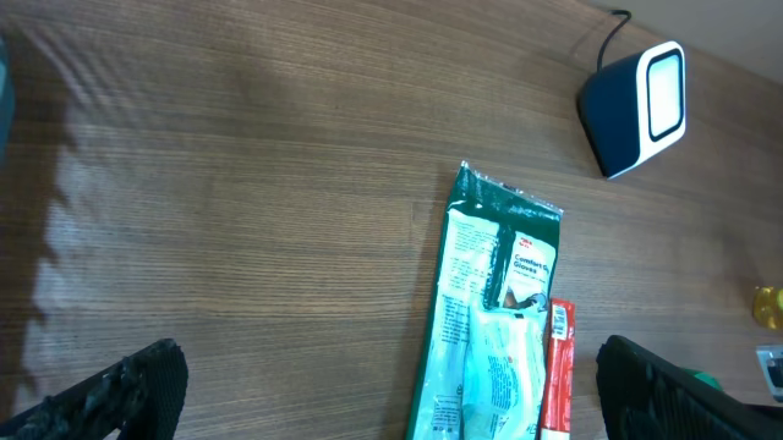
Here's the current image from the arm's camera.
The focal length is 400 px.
Right now, the green packet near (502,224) is 297 mm from the gripper tips.
